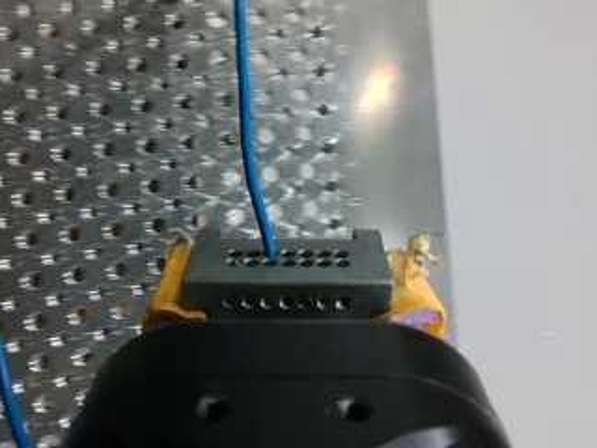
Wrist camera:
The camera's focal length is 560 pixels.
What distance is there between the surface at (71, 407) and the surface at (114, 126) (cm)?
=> 14.0 cm
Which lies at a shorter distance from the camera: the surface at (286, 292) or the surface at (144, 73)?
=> the surface at (286, 292)
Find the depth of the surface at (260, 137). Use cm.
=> 28.9 cm
